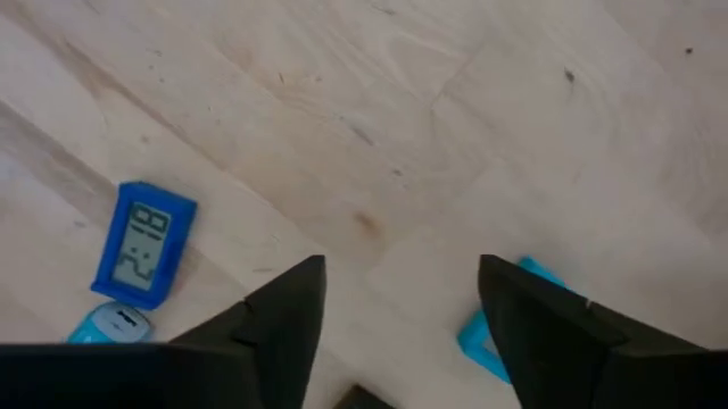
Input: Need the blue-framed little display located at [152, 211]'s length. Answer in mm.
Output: roughly 65 mm
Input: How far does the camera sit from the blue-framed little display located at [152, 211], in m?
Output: roughly 0.192 m
